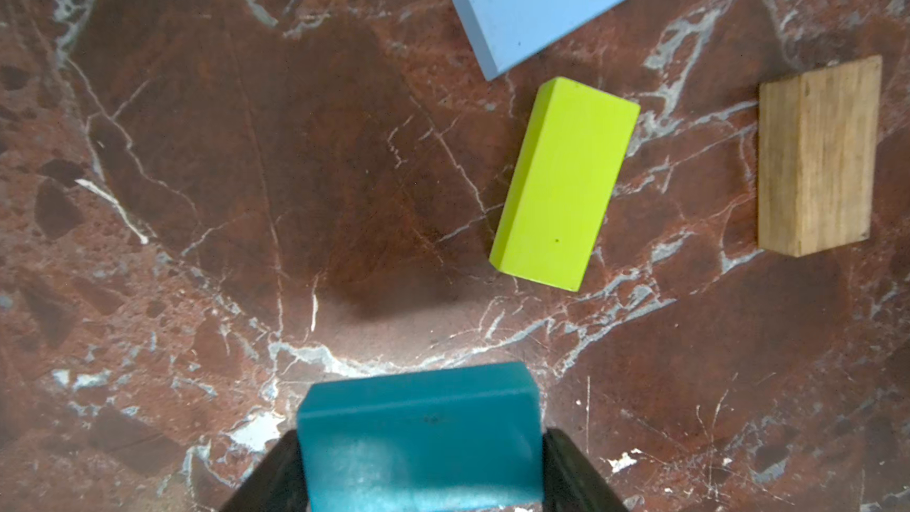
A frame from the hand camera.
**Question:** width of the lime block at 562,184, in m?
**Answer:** 0.03 m

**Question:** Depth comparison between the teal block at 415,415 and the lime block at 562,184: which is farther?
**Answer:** The lime block

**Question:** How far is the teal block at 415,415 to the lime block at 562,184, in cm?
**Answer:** 8 cm

